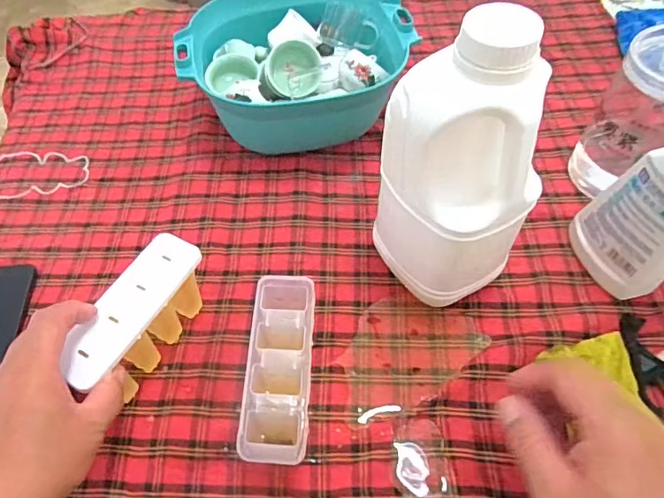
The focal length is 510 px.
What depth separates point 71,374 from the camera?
362 mm

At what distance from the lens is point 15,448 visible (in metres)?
0.294

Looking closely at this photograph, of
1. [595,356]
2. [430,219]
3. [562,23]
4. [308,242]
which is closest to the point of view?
[430,219]

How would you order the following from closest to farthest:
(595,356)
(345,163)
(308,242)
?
(595,356) → (308,242) → (345,163)

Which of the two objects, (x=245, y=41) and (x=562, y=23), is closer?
(x=245, y=41)

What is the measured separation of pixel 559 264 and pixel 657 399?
0.138 m

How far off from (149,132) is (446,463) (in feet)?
1.674

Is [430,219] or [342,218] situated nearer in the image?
[430,219]

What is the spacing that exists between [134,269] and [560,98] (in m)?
0.566

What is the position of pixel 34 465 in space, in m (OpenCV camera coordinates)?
(-0.183, 0.133, 0.296)

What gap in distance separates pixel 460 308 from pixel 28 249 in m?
0.460

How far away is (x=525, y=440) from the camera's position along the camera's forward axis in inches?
12.93

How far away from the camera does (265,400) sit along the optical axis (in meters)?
0.362

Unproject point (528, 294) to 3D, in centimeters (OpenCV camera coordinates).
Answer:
(18.3, 4.2, 50.6)

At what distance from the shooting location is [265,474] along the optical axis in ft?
1.332

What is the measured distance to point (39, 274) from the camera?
50.7 cm

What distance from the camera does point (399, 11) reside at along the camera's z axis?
595 millimetres

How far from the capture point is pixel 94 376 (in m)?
0.366

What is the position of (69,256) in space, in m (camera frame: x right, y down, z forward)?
(-0.288, 0.008, 0.526)

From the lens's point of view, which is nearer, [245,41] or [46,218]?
[46,218]

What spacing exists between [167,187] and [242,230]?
114 millimetres

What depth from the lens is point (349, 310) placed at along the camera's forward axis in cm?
49.5

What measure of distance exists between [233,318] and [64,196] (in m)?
0.272
